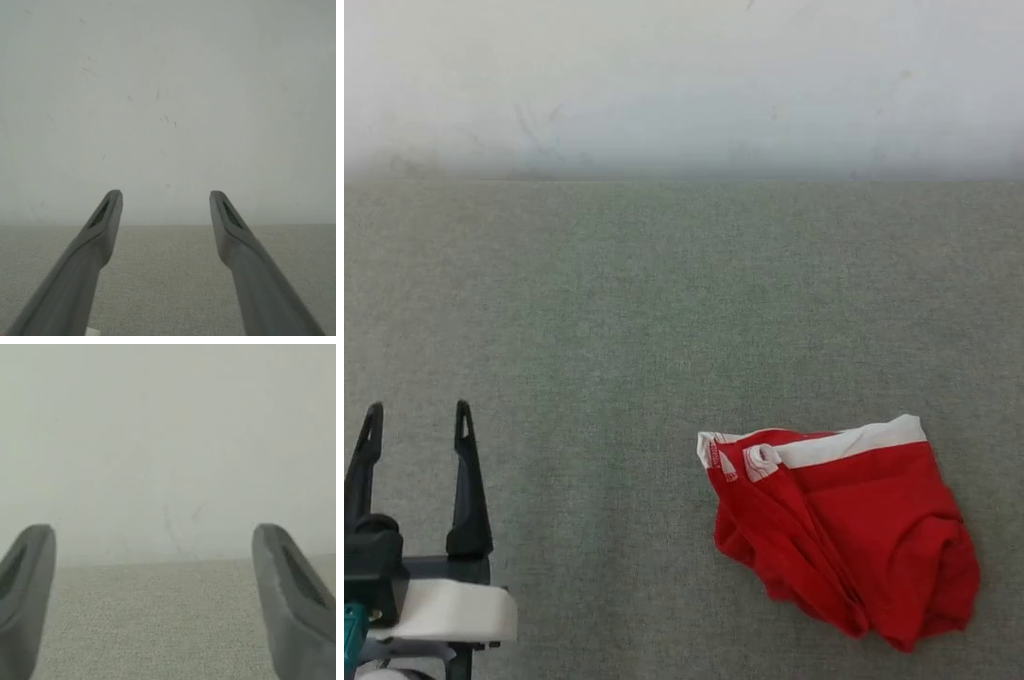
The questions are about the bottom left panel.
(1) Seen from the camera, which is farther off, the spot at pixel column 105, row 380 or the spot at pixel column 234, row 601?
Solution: The spot at pixel column 105, row 380
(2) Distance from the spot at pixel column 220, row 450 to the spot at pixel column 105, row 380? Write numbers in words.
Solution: Six inches
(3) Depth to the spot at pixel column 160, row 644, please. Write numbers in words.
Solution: Fourteen inches
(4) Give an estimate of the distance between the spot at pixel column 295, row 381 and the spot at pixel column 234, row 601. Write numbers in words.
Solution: Ten inches
